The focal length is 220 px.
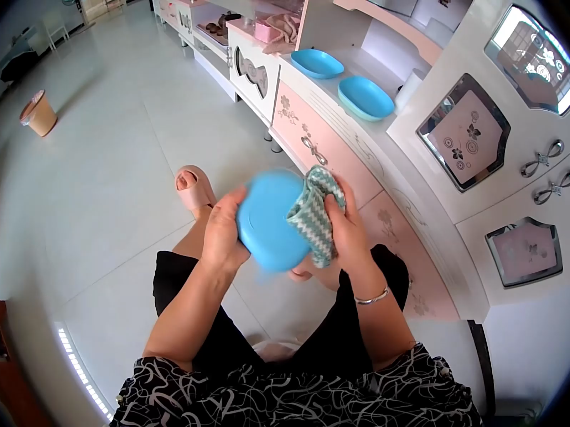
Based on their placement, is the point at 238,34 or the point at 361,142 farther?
the point at 238,34

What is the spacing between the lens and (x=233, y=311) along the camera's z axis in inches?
25.99

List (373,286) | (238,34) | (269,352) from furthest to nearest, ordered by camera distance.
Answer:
(238,34), (269,352), (373,286)

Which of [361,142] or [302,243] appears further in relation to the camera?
[361,142]

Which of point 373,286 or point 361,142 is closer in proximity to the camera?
point 373,286

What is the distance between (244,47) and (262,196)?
65.8 centimetres

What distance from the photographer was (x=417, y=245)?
1.533 feet

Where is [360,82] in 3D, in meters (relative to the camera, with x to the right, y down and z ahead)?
(0.183, -0.310, 0.429)

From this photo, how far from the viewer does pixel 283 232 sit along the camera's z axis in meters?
0.275

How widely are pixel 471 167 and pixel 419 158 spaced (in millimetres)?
131

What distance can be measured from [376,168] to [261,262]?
342 millimetres

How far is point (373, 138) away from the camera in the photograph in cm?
41.6

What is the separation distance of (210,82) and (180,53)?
50.6cm

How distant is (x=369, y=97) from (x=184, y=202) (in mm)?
579

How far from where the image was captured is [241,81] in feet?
2.528

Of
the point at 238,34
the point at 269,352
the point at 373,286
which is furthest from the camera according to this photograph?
the point at 238,34

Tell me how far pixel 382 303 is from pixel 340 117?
1.294 feet

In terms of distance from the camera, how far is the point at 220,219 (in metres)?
0.252

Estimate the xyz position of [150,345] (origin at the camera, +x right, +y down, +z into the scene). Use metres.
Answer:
(-0.189, 0.189, 0.224)

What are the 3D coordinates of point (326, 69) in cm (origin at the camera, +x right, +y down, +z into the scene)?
(10.9, -36.2, 45.9)

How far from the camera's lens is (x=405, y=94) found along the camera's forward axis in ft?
1.256

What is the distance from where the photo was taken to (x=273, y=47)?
0.463 meters

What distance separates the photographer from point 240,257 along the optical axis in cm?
27.3
